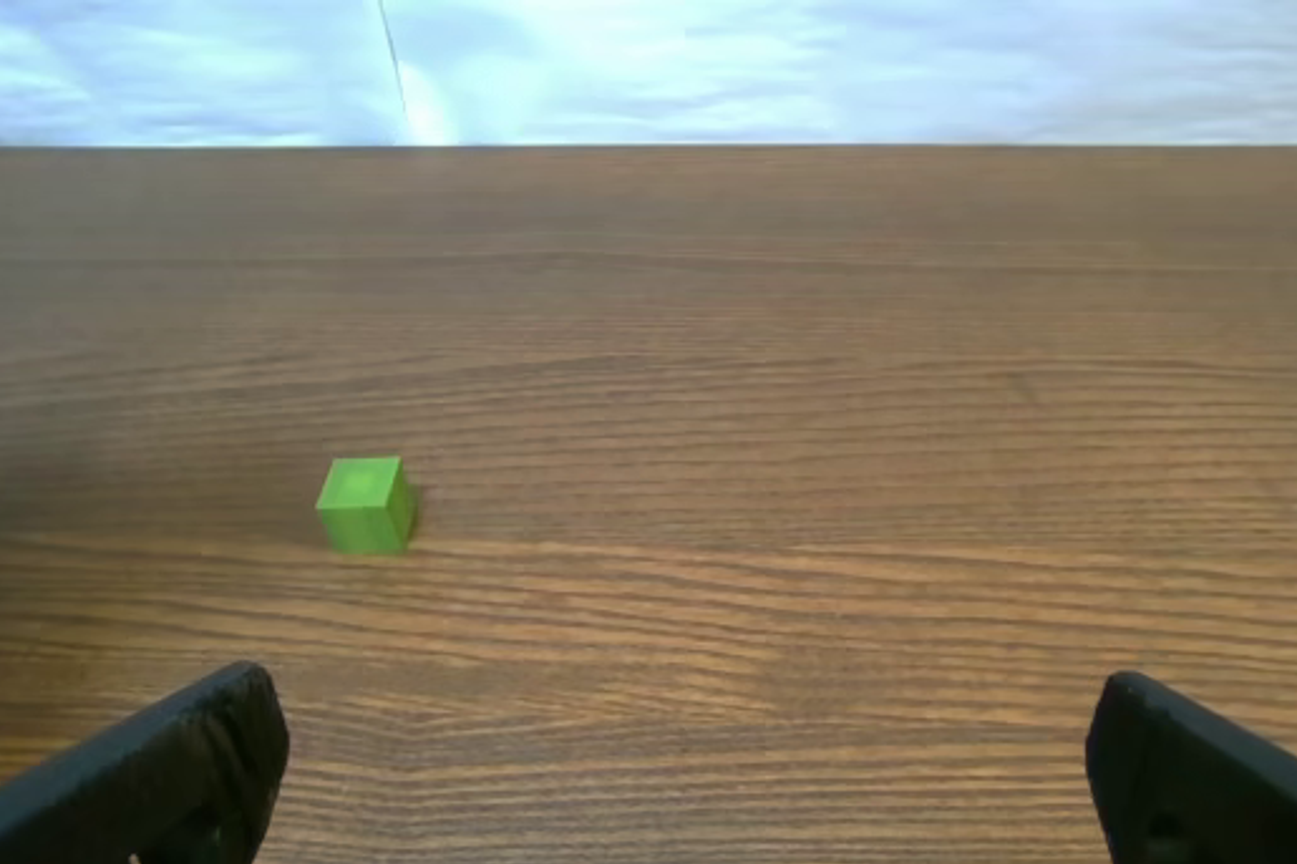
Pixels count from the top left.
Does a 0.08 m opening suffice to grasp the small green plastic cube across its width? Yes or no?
Yes

